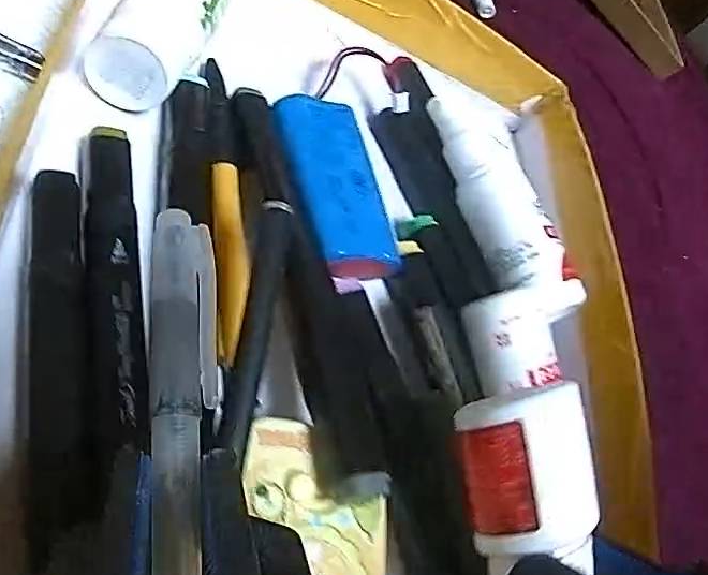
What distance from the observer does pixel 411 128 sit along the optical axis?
26.4 cm

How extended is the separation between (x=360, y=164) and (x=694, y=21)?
5232 mm

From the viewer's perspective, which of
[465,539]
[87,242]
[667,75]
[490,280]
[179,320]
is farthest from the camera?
[667,75]

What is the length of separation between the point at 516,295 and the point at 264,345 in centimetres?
9.0

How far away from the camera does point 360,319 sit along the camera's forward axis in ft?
0.669

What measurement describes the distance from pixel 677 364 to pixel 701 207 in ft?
0.780

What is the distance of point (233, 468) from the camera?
112mm

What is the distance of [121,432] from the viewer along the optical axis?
5.50 inches

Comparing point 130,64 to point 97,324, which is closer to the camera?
point 97,324

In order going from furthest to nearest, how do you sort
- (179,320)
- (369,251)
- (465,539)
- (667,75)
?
(667,75), (369,251), (465,539), (179,320)

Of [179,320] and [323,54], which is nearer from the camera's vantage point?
[179,320]

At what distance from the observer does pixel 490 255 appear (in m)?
0.240

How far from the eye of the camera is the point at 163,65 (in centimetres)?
18.5

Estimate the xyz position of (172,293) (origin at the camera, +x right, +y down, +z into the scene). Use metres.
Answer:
(-0.038, 0.001, 0.136)

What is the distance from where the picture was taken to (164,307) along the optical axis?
5.29 inches

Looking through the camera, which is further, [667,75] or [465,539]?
[667,75]

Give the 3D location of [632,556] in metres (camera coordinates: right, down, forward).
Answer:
(0.082, 0.072, 0.164)

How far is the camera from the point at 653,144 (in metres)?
0.543

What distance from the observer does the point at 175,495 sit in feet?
0.379

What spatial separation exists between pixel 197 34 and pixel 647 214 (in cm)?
37.5

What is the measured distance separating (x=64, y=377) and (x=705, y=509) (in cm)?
38.8

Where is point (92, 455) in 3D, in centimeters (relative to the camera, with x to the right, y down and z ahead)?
(-5.6, 3.7, 13.4)
